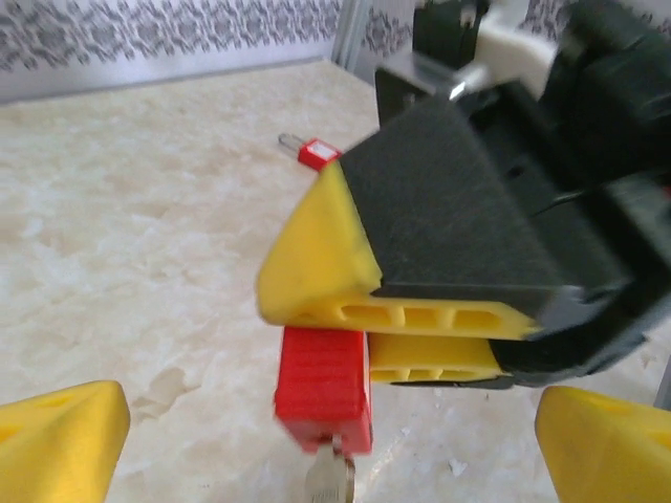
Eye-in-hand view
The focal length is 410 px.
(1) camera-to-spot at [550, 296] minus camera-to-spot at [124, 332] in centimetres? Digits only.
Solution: -23.7
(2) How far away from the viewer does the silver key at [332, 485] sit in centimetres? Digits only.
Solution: 9.4
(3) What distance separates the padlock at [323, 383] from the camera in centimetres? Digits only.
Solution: 9.2
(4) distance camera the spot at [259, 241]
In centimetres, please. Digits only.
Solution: 41.3
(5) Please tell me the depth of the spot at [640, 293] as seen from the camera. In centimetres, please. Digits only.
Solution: 8.0
